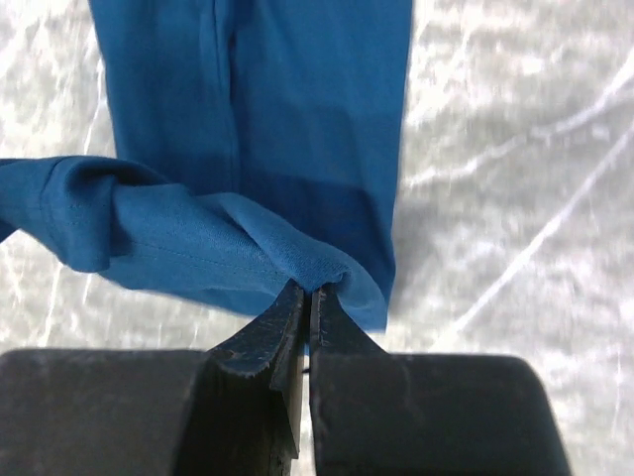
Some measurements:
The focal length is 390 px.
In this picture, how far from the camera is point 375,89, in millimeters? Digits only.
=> 220
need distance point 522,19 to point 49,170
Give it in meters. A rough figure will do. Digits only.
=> 0.23
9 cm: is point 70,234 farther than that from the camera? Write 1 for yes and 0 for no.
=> 1
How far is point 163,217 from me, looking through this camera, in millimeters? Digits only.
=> 150
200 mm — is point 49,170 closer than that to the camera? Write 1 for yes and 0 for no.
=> 1
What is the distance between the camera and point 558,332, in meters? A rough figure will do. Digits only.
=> 0.25
